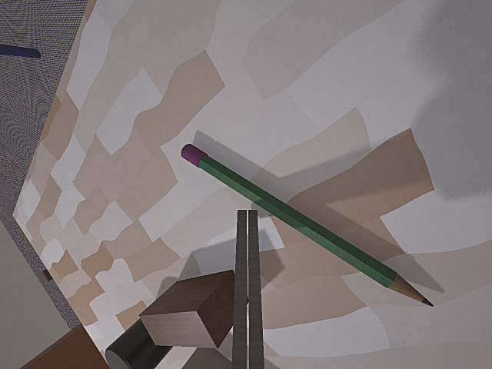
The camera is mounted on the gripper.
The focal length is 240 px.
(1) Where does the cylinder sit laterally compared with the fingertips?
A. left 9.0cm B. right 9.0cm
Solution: A.
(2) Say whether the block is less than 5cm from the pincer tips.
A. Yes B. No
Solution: B.
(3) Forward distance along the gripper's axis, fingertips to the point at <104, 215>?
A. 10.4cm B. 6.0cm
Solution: B.
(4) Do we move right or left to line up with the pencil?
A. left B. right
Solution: B.
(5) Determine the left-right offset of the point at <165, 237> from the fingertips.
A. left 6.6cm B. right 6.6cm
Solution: A.
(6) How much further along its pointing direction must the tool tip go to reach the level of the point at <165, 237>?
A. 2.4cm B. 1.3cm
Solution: A.
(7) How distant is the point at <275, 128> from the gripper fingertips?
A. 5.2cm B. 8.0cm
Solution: A.
